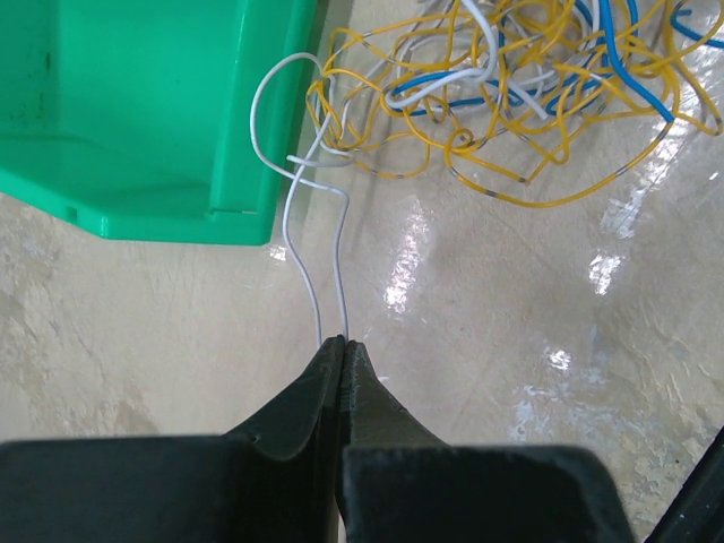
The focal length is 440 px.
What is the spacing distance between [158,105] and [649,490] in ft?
1.01

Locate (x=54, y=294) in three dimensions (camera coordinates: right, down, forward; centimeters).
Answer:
(-21.8, 1.3, 30.2)

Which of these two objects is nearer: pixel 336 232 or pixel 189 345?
pixel 336 232

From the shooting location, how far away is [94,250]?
27.9 centimetres

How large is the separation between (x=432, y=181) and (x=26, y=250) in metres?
0.29

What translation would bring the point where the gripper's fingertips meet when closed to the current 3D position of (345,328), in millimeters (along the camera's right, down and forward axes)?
(-4, 3, 81)

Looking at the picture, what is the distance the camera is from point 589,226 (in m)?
0.18

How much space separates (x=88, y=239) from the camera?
27.8 cm

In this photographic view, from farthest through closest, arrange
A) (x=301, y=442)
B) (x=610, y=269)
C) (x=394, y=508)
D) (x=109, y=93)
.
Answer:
(x=109, y=93)
(x=610, y=269)
(x=301, y=442)
(x=394, y=508)

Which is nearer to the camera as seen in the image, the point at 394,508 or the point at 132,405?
the point at 394,508

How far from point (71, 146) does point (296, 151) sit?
131 mm

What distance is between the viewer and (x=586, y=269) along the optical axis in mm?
184

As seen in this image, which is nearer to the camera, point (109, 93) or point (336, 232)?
point (336, 232)

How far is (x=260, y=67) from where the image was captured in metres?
0.17

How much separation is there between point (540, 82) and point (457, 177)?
4.8 centimetres

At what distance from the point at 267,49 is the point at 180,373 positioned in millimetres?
205

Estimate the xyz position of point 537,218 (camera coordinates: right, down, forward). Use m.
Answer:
(0.071, -0.024, 0.186)

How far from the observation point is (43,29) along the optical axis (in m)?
0.24

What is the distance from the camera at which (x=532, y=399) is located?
20.7 centimetres

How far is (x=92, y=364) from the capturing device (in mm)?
308

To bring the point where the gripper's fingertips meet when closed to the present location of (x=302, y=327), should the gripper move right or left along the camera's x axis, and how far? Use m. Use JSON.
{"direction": "left", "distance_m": 0.028}

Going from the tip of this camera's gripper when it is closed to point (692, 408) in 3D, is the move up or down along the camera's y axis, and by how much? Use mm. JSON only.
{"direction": "down", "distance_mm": 32}

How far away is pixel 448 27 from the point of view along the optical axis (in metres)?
0.18

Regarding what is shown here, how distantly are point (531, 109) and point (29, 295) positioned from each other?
1.136 ft

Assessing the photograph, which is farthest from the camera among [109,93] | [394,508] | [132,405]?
[132,405]

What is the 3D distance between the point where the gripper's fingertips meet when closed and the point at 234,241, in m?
0.08

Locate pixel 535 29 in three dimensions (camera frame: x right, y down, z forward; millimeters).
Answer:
(64, -94, 168)
